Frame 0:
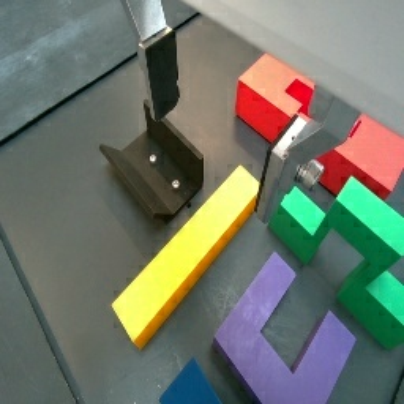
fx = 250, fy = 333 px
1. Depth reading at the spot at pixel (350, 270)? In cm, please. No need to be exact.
30 cm
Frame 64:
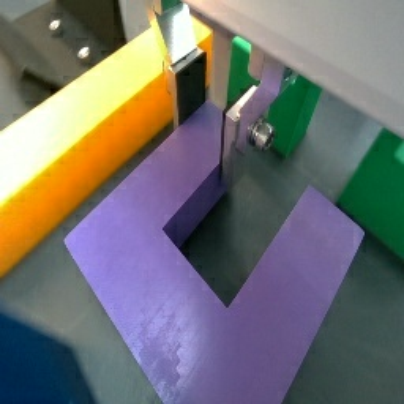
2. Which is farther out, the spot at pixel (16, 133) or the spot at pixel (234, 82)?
the spot at pixel (234, 82)
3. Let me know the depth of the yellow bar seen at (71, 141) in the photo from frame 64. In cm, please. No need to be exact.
14 cm
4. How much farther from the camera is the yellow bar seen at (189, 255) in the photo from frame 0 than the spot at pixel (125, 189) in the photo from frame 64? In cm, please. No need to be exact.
13 cm
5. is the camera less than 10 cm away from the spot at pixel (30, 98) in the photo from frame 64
no
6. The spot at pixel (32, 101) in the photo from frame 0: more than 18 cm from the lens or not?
yes
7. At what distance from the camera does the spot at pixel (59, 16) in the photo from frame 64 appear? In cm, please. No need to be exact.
25 cm
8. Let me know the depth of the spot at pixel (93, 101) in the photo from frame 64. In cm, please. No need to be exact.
15 cm
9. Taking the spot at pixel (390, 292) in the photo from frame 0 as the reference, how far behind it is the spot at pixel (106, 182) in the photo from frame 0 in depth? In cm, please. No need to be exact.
12 cm
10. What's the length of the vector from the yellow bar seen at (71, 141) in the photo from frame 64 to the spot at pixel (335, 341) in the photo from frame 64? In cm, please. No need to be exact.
17 cm
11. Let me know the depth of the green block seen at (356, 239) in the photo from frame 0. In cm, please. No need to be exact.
23 cm
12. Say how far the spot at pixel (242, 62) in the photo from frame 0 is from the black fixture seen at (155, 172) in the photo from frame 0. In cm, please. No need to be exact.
26 cm
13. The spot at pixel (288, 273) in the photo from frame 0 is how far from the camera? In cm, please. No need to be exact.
27 cm
